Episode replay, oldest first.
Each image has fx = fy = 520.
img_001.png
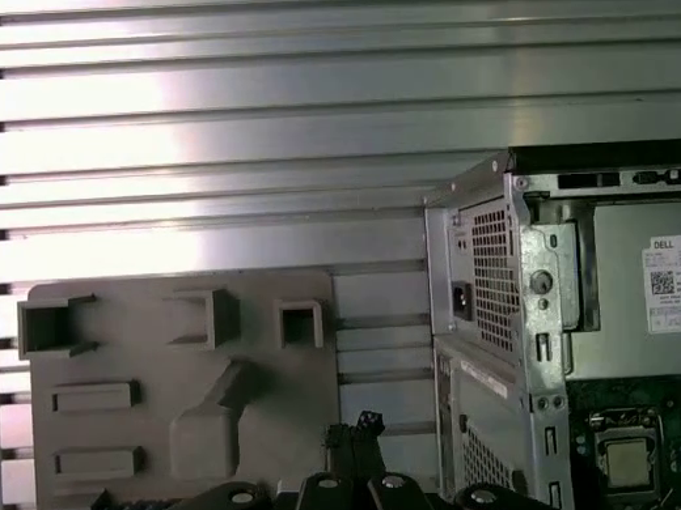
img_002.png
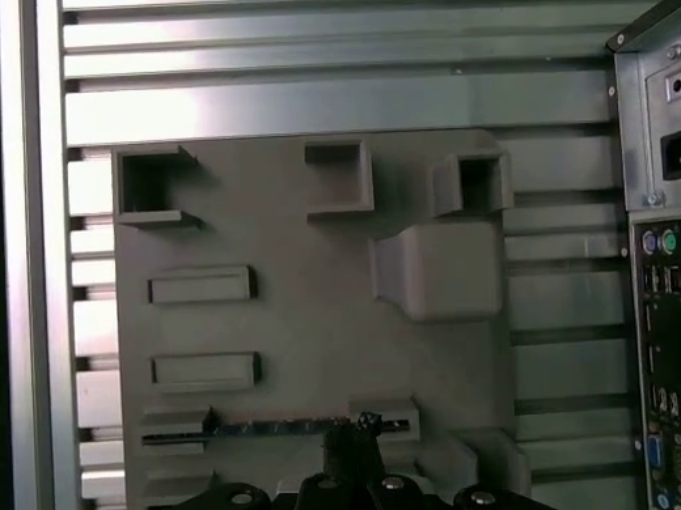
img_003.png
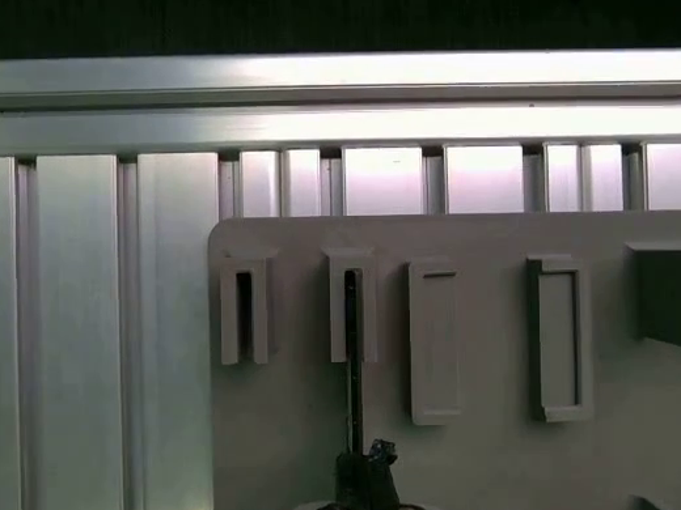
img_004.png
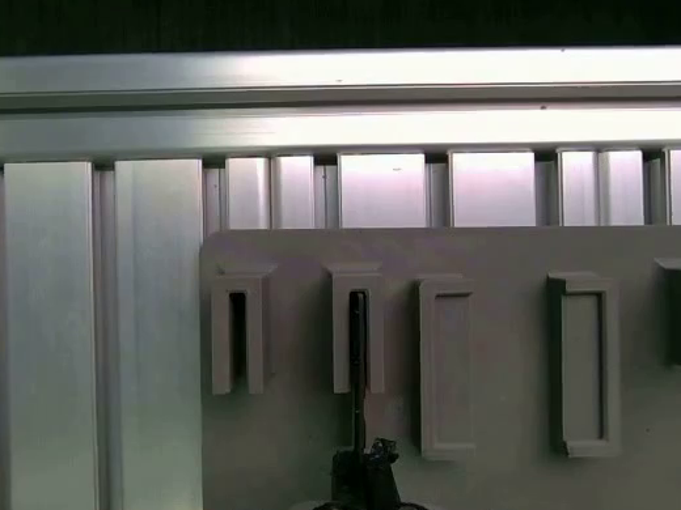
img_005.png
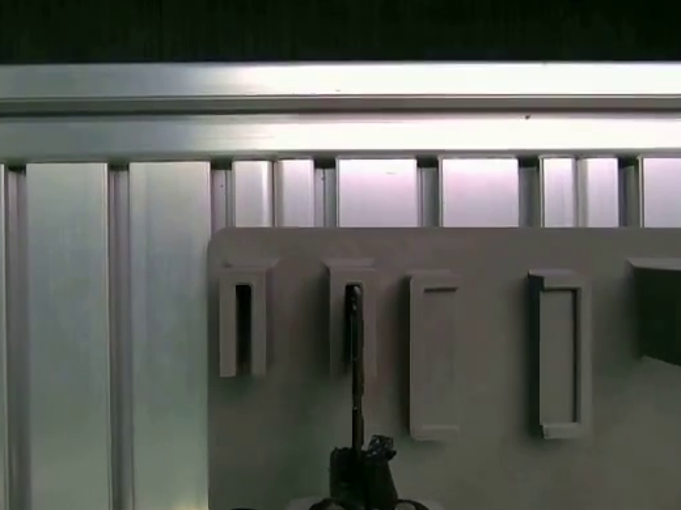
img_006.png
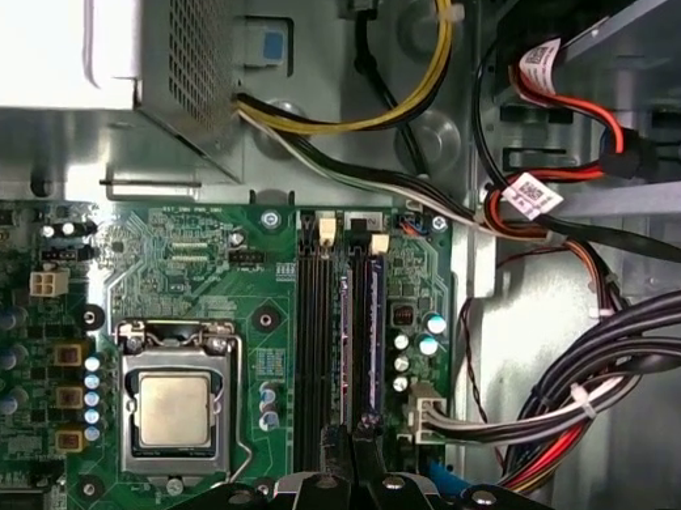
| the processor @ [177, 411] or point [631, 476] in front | the processor @ [177, 411] |
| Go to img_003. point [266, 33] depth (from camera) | 98.6 centimetres |
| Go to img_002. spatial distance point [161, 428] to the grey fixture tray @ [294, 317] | 8.8 centimetres |
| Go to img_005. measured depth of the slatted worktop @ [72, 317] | 19.2 centimetres |
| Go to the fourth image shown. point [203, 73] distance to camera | 17.8 centimetres |
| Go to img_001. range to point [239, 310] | 36.9 centimetres |
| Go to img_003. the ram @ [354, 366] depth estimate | 17.7 centimetres |
